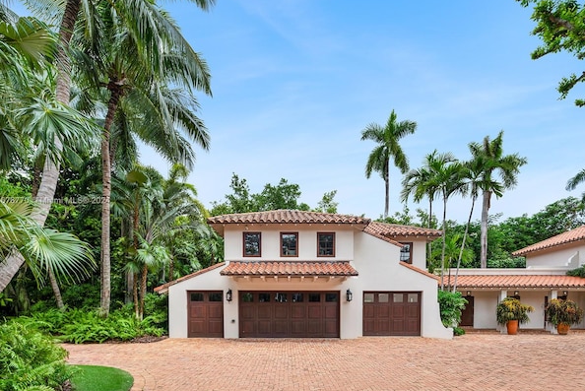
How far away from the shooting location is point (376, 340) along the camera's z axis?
46.8ft

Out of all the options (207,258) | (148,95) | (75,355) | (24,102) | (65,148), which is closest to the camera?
(24,102)

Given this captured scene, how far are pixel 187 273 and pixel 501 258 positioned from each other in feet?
90.6

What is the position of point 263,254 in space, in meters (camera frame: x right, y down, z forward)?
(-1.36, 2.79, 15.34)

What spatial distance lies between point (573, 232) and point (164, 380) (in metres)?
24.8

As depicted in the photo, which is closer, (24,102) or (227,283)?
(24,102)

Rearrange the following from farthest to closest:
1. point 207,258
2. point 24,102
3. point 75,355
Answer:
point 207,258 → point 75,355 → point 24,102

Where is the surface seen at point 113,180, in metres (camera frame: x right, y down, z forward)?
(-8.46, -0.69, 15.66)

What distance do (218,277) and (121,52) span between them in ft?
32.8

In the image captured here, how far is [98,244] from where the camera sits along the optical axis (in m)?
19.5

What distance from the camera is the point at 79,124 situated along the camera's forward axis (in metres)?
6.55

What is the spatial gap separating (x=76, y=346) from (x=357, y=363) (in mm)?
10781

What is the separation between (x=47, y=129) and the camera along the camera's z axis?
19.9ft

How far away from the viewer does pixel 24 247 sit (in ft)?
18.3

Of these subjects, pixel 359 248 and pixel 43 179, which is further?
pixel 359 248

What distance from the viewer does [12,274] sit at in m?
7.47

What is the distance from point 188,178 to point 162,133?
15.0 ft

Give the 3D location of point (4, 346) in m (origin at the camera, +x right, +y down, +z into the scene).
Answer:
(-5.67, 2.97, 6.50)

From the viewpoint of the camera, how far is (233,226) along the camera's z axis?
1523 centimetres

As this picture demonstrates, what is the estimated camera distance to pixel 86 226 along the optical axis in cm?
1917

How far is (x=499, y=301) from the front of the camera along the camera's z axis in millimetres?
17327

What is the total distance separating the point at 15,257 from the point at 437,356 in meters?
12.5

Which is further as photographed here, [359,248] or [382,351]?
[359,248]
